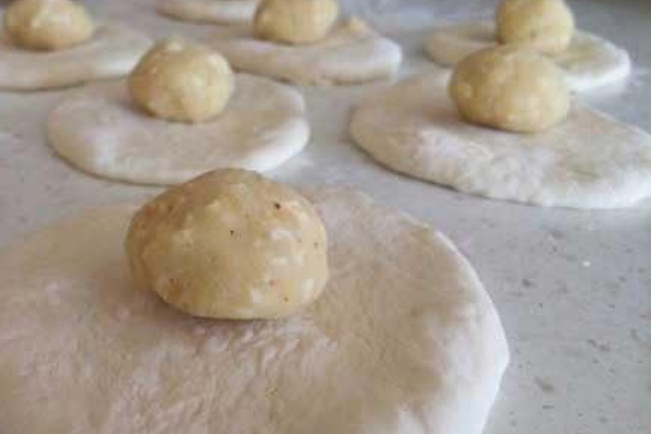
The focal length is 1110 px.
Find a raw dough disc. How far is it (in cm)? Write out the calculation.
Pixel: (178, 145)
Opposite edges: (48, 139), (308, 127)
Size in the image = √((308 - 48)² + (139 - 127)²) = 260 px
True size ≈ 13.2 cm
Depth = focal length · true size / size in the image = 1110 · 13.2 / 260 = 56.4 cm
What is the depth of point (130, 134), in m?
0.566
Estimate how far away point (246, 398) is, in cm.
40.5
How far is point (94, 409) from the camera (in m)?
0.403
